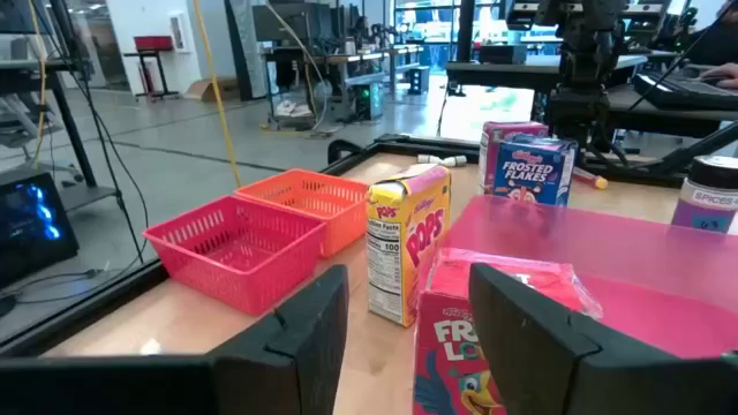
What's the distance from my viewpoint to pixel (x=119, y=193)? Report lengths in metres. About 2.52 m.
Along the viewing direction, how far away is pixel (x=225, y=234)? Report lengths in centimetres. About 44 cm.
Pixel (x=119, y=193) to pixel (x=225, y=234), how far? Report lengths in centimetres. About 260 cm.
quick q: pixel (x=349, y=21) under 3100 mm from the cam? Nope.
